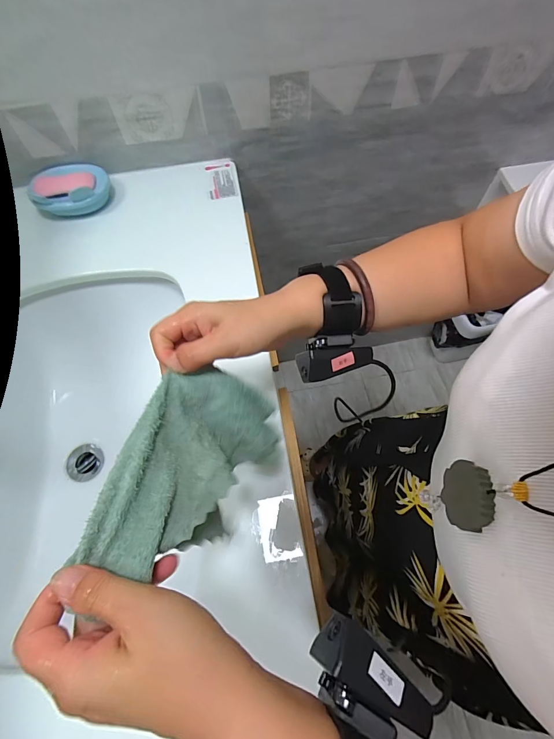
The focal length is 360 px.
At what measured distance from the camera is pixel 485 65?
563 mm

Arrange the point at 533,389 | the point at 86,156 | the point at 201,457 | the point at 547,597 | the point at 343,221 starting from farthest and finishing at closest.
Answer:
1. the point at 343,221
2. the point at 86,156
3. the point at 201,457
4. the point at 533,389
5. the point at 547,597

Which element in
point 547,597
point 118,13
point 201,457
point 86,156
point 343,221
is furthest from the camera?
point 343,221

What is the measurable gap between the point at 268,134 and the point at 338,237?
316 mm

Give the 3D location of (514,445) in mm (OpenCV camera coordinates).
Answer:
(126, 40, 189)

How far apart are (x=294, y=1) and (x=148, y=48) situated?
20.2cm

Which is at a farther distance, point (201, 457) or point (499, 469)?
point (201, 457)

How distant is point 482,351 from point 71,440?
598 millimetres

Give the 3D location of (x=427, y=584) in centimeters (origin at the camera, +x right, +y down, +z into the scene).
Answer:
(15.5, 22.2, 36.8)

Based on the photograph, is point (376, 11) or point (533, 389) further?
point (376, 11)

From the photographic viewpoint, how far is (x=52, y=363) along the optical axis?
1.898 ft

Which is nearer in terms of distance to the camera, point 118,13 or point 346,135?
point 118,13

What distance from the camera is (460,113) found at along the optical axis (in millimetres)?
634

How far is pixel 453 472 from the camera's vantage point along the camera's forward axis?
0.712 feet

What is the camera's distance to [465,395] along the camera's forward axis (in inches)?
8.89

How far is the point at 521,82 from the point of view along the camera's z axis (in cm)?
60.1

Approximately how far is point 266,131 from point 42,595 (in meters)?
0.67

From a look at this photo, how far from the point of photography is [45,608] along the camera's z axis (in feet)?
0.60

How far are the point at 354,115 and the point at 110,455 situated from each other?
711 mm

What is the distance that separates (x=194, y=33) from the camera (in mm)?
464

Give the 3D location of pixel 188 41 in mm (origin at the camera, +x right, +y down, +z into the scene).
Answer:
(-117, -436, 474)

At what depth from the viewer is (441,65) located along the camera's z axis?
55.8cm

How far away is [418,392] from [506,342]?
4.303ft
